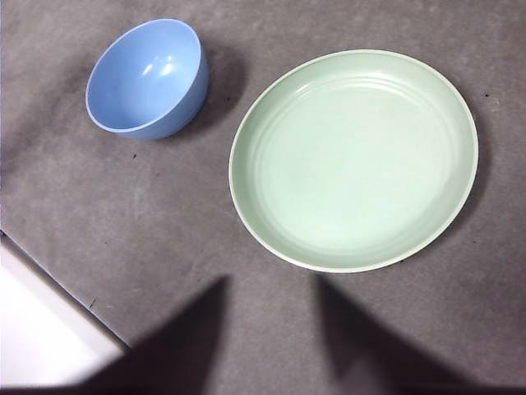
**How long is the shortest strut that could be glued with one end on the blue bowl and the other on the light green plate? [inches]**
2.0

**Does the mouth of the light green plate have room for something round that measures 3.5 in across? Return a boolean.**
True

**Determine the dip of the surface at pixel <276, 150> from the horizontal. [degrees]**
1

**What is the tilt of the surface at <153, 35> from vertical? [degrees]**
22

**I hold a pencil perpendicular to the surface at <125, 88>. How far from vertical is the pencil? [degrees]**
54

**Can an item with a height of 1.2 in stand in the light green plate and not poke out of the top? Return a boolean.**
False

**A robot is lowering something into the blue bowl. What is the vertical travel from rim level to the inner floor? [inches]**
1.9

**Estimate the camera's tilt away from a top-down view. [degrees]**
29

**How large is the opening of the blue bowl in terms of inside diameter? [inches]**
5.0

